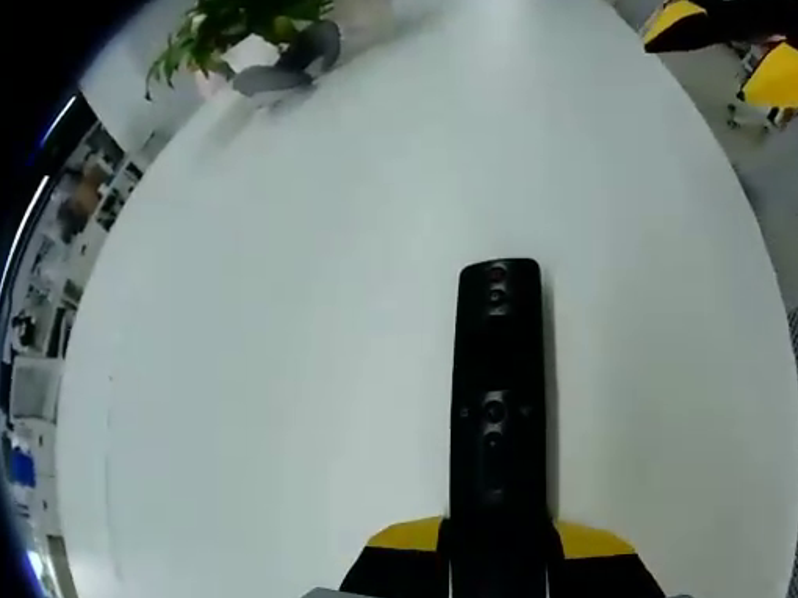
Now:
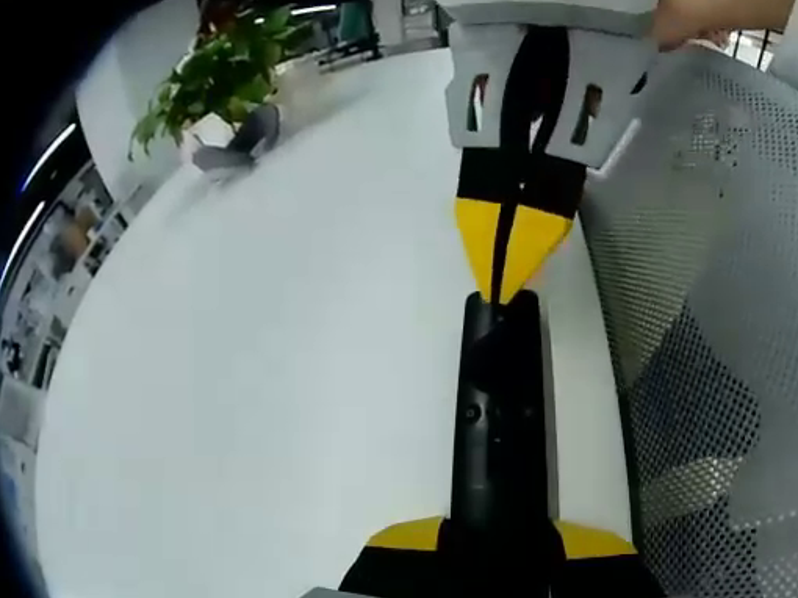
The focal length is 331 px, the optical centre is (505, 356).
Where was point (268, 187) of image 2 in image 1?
[346, 108]
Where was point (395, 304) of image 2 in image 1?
[611, 284]
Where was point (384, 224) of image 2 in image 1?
[555, 173]
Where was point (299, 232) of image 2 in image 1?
[426, 165]
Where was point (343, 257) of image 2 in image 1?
[515, 208]
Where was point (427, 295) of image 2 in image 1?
[645, 278]
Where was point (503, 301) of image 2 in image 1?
moved
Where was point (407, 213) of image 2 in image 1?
[580, 164]
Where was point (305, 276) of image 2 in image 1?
[463, 227]
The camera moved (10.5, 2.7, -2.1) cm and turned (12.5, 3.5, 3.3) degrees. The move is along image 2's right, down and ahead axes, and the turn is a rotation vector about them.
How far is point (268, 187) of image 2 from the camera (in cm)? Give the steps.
Match in image 1: (346, 108)
Lens distortion: too large to triangulate
Depth by eye ≈ 28.5 cm
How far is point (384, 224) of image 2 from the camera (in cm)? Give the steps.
Match in image 1: (555, 173)
Lens distortion: too large to triangulate
Depth by eye ≈ 22.1 cm
